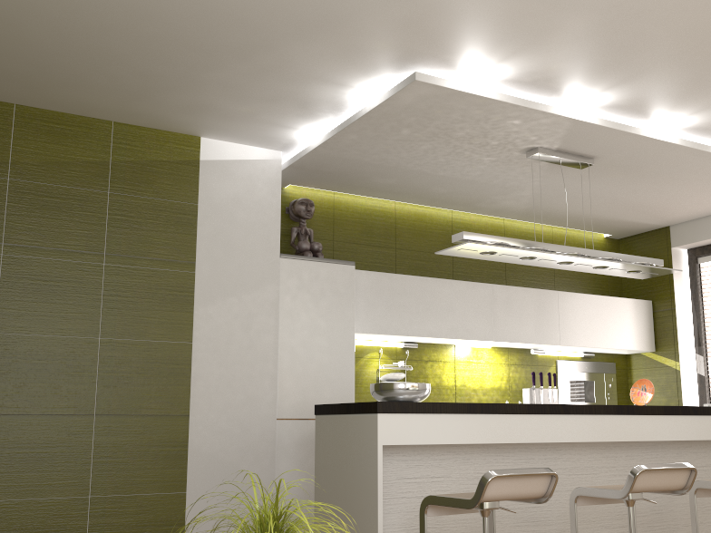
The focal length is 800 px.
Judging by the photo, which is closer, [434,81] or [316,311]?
[434,81]

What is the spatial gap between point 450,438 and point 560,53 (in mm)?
1897

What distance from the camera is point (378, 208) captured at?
601 centimetres

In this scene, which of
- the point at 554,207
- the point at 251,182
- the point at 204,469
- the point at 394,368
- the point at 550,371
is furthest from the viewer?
the point at 550,371

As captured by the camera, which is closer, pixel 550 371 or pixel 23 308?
pixel 23 308

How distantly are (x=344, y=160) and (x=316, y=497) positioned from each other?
2089 mm

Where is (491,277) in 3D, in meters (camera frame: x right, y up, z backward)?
(1.09, -0.09, -6.41)

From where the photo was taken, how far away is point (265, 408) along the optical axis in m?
4.82

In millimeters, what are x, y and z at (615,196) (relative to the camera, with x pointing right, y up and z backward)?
(1896, 513, -5830)

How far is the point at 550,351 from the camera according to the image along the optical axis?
6545mm

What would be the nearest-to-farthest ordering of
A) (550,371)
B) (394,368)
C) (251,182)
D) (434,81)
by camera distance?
1. (434,81)
2. (251,182)
3. (394,368)
4. (550,371)

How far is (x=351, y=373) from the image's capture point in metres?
5.14

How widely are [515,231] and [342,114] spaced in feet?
8.39

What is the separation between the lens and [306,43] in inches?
146

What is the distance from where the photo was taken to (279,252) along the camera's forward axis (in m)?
5.04

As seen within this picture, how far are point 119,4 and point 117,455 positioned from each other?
7.71ft

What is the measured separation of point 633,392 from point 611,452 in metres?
0.79

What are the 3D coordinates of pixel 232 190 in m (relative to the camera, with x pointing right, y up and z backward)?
(-0.75, 0.46, -4.96)

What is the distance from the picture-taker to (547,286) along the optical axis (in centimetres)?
668

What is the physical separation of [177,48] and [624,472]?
334cm

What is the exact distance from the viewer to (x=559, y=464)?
4365 mm

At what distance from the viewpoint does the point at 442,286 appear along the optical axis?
576cm

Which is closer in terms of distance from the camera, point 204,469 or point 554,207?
point 204,469
